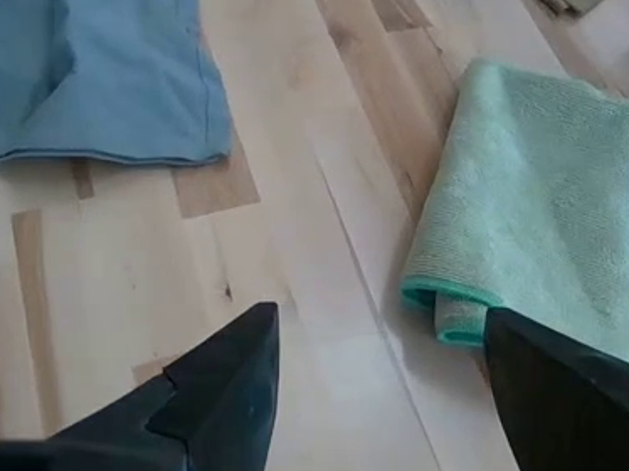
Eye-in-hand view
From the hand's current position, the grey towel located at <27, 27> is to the left.
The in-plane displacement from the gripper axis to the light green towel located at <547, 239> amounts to 11.0cm right and 5.7cm down.
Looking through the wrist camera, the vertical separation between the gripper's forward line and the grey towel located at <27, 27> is 5.7cm up.
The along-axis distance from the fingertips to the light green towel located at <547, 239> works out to 19.5cm.
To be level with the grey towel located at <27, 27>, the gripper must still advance 23.8cm.
